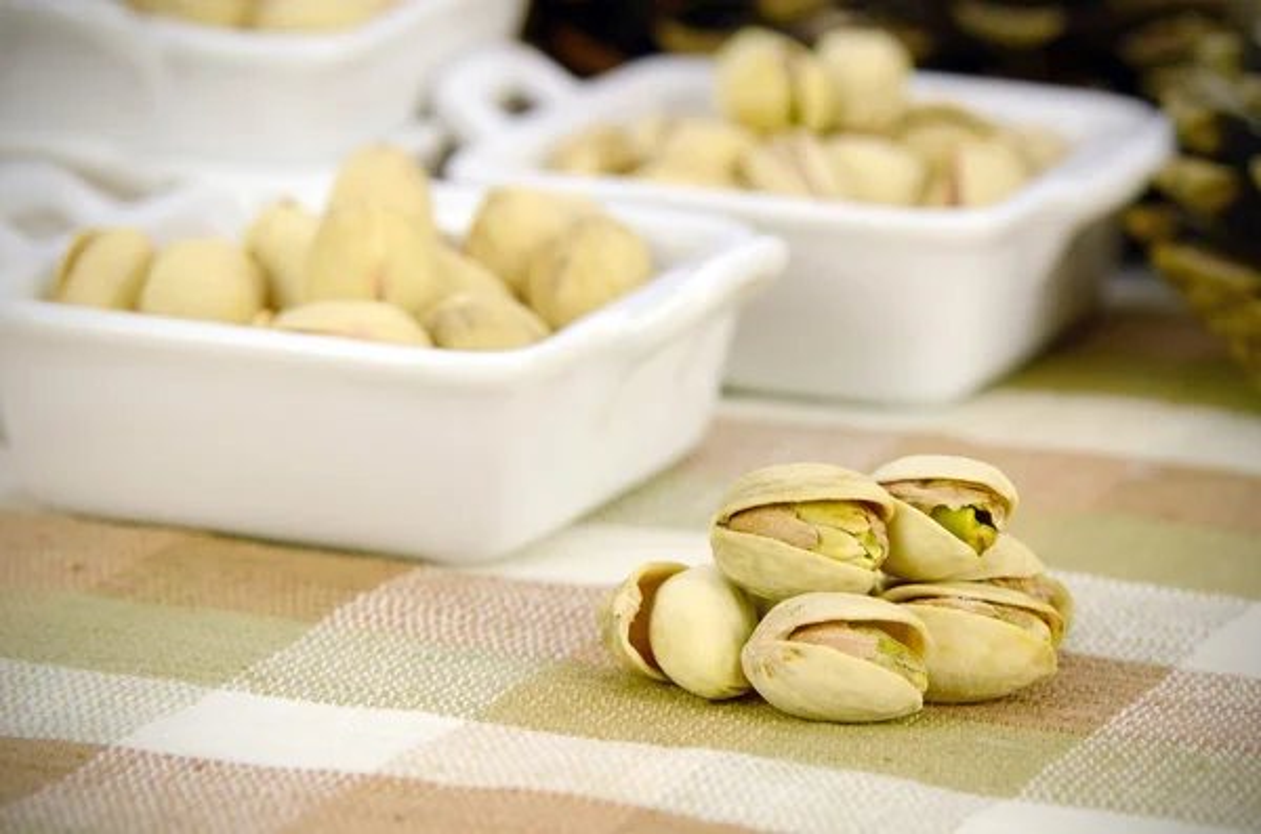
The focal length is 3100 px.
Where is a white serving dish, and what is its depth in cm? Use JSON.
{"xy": [856, 255], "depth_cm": 45.6}
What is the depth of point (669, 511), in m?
0.422
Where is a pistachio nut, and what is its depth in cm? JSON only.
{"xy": [839, 658], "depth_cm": 34.9}
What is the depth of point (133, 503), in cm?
41.1
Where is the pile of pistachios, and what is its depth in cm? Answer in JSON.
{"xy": [377, 263], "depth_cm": 41.2}
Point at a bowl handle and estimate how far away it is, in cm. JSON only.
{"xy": [497, 87], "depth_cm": 52.8}
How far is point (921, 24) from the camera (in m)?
0.541
